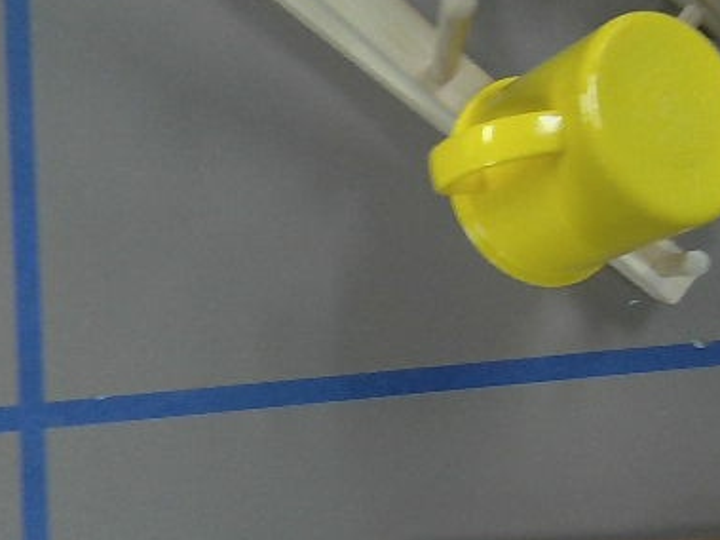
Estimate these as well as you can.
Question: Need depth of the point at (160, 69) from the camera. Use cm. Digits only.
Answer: 36.3

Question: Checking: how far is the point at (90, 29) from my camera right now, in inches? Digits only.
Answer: 14.4

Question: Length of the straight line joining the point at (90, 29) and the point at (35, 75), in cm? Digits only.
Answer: 2.9

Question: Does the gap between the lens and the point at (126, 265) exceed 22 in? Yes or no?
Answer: no

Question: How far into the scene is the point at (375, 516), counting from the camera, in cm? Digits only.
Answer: 35.7

